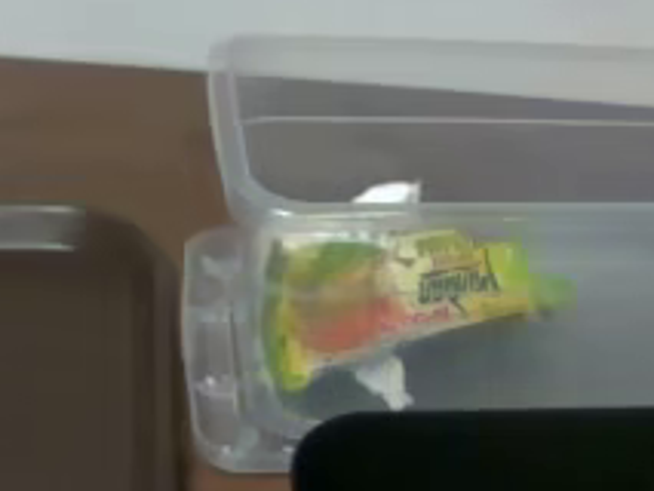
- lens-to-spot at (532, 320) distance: 35.0 centimeters.
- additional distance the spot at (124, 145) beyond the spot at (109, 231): 9.2 centimeters.
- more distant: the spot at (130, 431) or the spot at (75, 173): The spot at (75, 173).
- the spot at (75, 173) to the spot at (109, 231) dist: 7.6 centimeters.
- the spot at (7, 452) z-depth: 33.1 centimeters.
